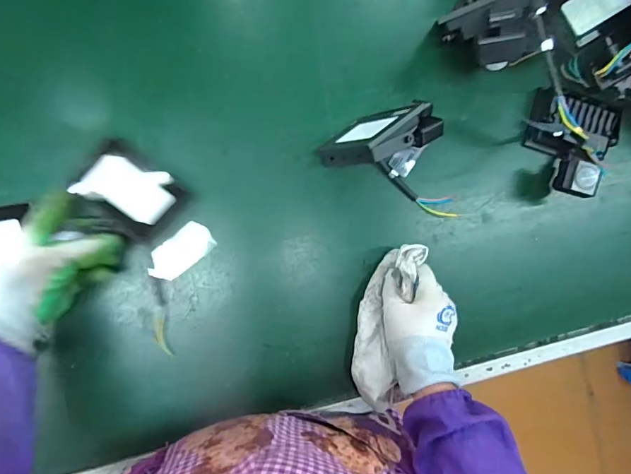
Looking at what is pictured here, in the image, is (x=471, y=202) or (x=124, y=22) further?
(x=471, y=202)

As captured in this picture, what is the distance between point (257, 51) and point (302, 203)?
0.181 metres

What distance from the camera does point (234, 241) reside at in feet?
1.559

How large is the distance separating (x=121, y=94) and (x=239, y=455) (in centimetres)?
39.0

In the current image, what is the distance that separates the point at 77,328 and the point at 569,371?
64.33 inches

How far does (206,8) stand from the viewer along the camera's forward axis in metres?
0.481

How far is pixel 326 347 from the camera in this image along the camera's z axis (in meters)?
0.489

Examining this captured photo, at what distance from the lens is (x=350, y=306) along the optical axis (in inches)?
19.63

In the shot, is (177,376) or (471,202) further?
(471,202)

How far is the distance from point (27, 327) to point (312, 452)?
11.01 inches

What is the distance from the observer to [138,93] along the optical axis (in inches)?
18.00

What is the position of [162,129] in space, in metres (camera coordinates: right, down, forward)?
(-0.172, -0.119, 0.465)

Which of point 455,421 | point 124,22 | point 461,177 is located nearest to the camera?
point 455,421

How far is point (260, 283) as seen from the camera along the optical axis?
47.9 cm

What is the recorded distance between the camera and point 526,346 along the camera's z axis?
52.9cm

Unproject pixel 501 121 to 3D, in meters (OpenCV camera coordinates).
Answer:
(0.230, -0.142, 0.529)

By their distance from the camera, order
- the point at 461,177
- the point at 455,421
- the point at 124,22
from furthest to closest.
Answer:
the point at 461,177
the point at 124,22
the point at 455,421

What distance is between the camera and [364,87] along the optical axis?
0.506m

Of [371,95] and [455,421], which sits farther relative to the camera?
[371,95]

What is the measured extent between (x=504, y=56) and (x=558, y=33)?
0.431 feet

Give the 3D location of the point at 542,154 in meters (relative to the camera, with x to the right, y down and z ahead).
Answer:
(0.288, -0.103, 0.540)

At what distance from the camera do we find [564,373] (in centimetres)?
150.8

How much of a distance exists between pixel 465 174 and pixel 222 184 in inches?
11.65
